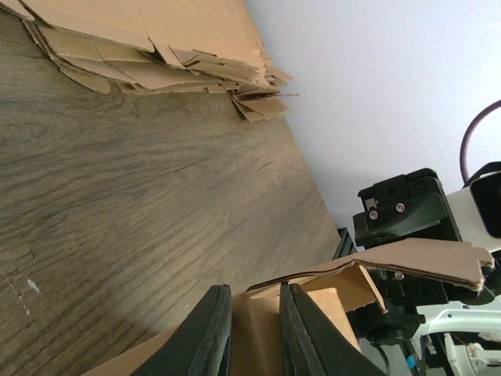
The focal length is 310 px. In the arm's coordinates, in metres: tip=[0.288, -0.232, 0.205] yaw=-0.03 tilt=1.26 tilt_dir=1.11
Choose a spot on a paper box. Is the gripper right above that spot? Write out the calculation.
Paper box: pixel (258, 352)
Going straight down, the gripper lands at: (255, 302)
Gap right in the image ≈ -0.002 m
Gap up in the image ≈ -0.014 m
Image right, in the arm's axes = (cos(yaw), sin(yaw)) = (cos(-0.03), sin(-0.03)) = (1.000, -0.030)
Image up, in the arm's axes = (-sin(yaw), cos(yaw)) = (0.030, 1.000)
Move = gap right × image right + gap up × image up = -0.002 × (1.000, -0.030) + (-0.014) × (0.030, 1.000) = (-0.002, -0.014) m
Goal = tip + move = (0.288, -0.232) + (-0.002, -0.014) = (0.286, -0.246) m
Length of the move = √((-0.002)² + (-0.014)²) = 0.014 m
Lined up (within 0.02 m)? 0.014 < 0.02, so yes
